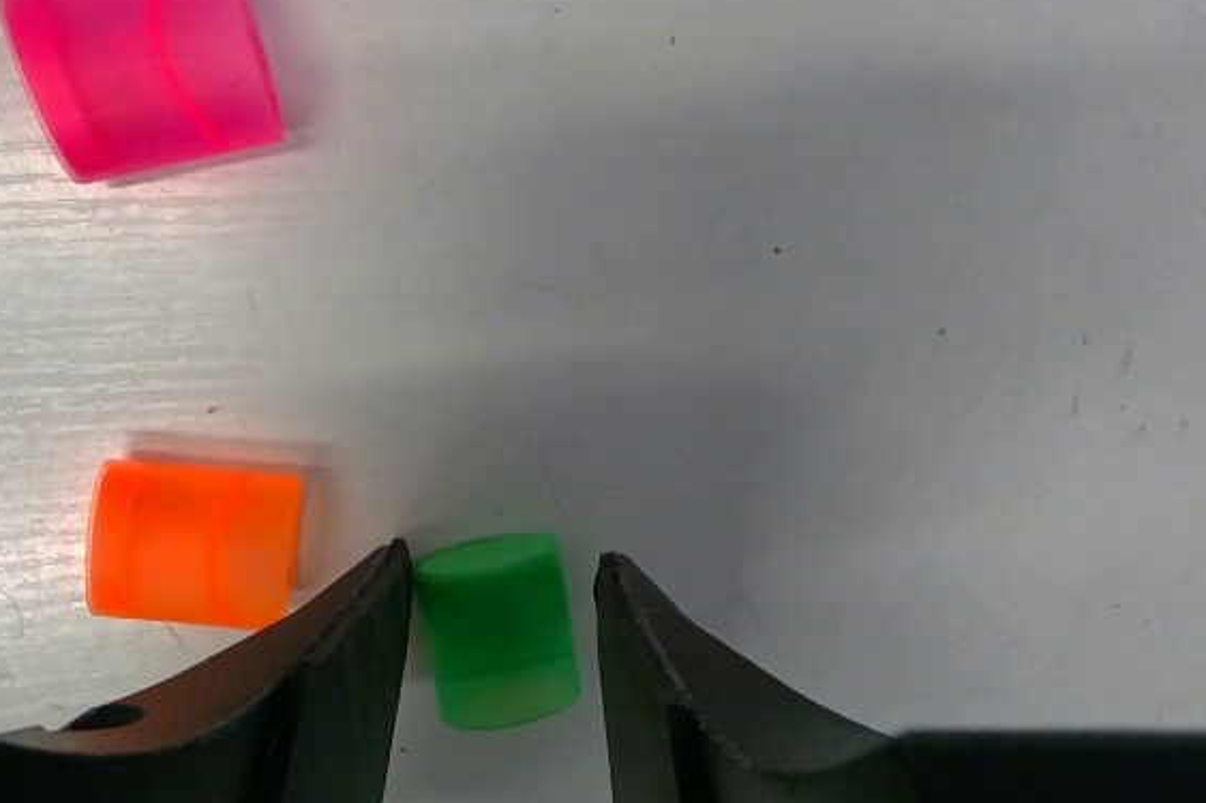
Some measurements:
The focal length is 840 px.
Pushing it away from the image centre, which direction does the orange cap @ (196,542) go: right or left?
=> Left.
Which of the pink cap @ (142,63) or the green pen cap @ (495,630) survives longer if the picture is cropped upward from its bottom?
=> The pink cap.
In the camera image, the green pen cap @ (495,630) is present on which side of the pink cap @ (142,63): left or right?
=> Right.
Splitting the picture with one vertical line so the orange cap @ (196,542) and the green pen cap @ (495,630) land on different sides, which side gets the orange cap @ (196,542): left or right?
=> Left.
